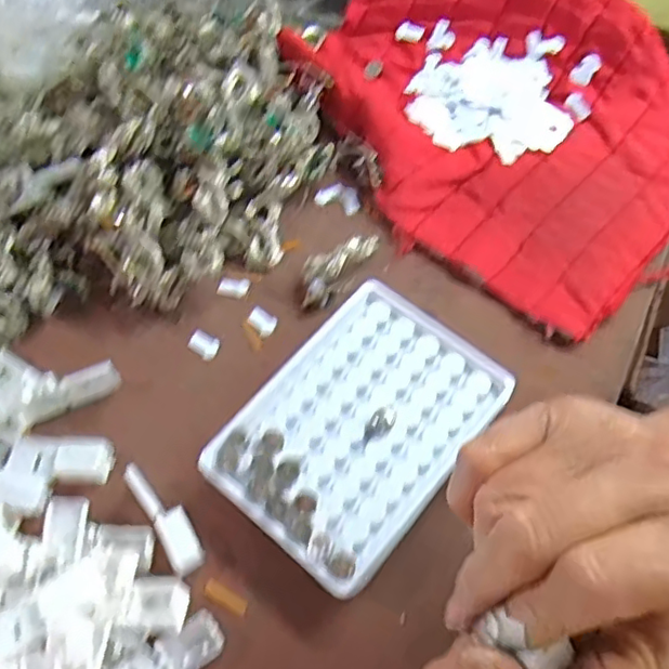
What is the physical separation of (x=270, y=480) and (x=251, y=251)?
145 mm

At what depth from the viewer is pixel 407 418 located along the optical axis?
0.321 meters

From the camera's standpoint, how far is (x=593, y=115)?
1.367 feet

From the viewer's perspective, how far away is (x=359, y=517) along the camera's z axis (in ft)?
0.988

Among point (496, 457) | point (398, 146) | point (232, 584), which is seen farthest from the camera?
point (398, 146)

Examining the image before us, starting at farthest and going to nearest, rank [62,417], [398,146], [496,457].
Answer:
[398,146] → [62,417] → [496,457]

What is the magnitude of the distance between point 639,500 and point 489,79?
0.322m

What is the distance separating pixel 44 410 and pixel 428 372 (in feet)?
0.671

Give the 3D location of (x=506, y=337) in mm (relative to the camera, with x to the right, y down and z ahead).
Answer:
(94, 1, 360)

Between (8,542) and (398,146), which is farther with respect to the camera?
(398,146)

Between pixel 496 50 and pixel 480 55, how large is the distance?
11 millimetres

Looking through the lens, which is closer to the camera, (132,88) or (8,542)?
(8,542)

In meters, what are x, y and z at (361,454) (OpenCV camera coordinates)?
(0.013, 0.057, 0.314)

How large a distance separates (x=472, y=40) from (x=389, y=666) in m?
0.387

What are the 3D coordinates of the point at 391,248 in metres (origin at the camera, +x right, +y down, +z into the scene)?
(0.034, -0.051, 0.391)

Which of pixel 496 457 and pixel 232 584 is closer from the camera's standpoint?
pixel 496 457

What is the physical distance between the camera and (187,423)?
352 millimetres

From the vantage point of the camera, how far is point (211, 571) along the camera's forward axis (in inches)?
12.37

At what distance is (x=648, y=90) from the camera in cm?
41.0

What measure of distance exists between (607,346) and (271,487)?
7.71 inches

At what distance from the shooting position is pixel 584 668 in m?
0.191

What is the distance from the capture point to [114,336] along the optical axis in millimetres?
377

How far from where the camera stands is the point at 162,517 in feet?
1.021
